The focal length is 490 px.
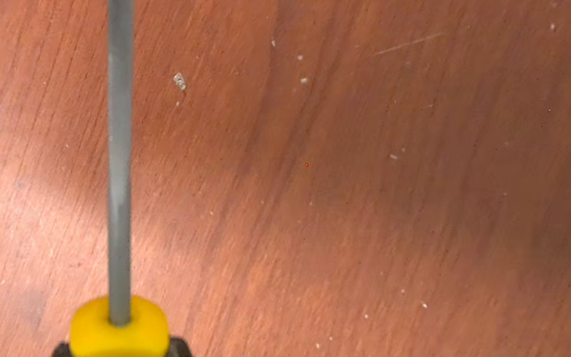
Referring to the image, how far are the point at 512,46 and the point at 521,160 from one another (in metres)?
0.043

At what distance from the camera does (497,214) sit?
238 mm

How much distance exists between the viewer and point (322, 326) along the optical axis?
221 millimetres

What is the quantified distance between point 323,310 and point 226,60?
0.332 feet

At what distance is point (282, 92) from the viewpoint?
0.629 ft

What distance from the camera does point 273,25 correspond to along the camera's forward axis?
7.26 inches

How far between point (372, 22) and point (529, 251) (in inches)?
4.42

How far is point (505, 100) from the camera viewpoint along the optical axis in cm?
22.7

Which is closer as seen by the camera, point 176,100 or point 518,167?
point 176,100

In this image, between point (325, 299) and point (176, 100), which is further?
point (325, 299)

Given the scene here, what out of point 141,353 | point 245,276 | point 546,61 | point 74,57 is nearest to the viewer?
point 141,353

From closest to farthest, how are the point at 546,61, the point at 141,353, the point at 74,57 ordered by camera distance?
1. the point at 141,353
2. the point at 74,57
3. the point at 546,61

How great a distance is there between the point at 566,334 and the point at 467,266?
5.5 centimetres

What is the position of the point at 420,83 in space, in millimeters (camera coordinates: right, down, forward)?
(49, -36, 212)

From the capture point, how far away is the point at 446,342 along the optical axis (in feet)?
0.797

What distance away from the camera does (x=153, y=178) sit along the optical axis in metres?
0.180

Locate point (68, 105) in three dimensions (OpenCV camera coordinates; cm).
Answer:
(-7.7, -2.3, 16.2)

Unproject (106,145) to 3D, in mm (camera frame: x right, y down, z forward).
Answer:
(-64, -10, 171)

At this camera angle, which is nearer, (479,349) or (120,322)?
(120,322)

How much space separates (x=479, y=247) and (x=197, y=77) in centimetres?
13.4

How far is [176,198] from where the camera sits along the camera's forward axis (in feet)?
0.609

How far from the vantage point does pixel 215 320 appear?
203 millimetres

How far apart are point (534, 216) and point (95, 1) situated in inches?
7.66
